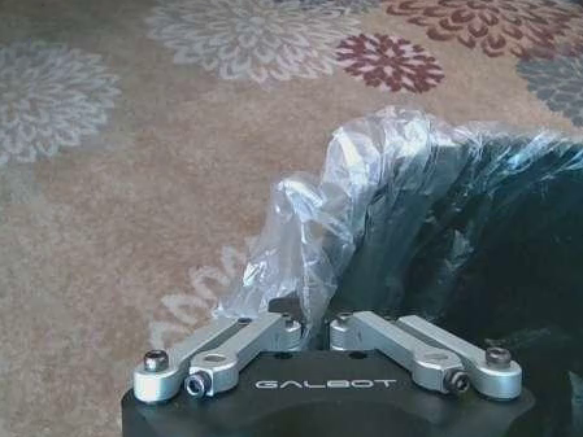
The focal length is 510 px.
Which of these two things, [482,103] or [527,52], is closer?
[482,103]

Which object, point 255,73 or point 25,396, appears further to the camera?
point 255,73

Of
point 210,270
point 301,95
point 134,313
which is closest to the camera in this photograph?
point 134,313

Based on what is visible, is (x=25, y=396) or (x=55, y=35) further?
(x=55, y=35)

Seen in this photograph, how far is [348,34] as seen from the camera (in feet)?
3.457

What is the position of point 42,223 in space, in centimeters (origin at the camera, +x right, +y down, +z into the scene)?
(-31.6, 0.6, 64.3)

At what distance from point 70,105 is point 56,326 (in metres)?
0.395

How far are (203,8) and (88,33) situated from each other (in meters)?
0.245

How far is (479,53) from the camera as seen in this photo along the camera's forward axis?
42.23 inches

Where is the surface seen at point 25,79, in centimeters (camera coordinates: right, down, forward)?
(-44.1, -23.0, 82.6)

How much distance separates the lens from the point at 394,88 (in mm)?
942

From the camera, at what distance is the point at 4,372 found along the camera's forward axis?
518 mm

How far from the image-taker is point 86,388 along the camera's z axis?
0.519 meters

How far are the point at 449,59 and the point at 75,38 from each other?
736 mm

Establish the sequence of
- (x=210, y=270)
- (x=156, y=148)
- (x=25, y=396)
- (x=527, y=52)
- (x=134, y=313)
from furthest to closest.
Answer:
(x=527, y=52) > (x=156, y=148) > (x=210, y=270) > (x=134, y=313) > (x=25, y=396)

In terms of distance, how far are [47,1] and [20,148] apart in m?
0.450

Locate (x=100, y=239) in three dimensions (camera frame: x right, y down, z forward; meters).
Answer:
(-0.239, 0.026, 0.639)

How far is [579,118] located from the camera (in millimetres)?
957

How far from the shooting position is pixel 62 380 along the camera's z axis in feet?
1.709

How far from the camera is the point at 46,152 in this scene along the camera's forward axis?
72.5 cm

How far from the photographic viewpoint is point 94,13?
0.991 meters

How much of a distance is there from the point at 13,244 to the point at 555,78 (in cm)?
102.9

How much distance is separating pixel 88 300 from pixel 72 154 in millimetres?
250
